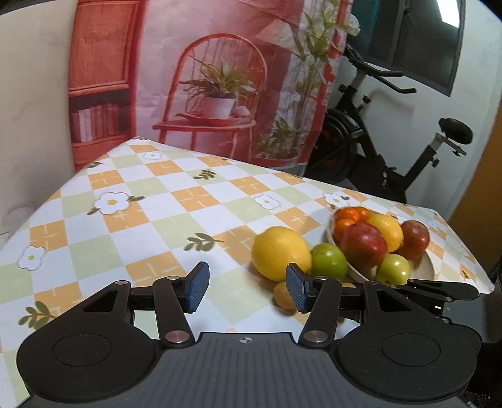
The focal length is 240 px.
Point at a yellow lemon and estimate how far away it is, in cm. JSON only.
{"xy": [279, 247], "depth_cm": 22.1}
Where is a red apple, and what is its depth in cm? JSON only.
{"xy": [363, 245], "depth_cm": 24.2}
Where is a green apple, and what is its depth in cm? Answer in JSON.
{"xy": [394, 271], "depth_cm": 23.4}
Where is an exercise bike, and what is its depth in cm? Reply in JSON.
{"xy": [335, 160], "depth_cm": 134.9}
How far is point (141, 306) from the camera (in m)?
0.09
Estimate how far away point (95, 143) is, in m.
0.58
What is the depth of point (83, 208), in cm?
26.7
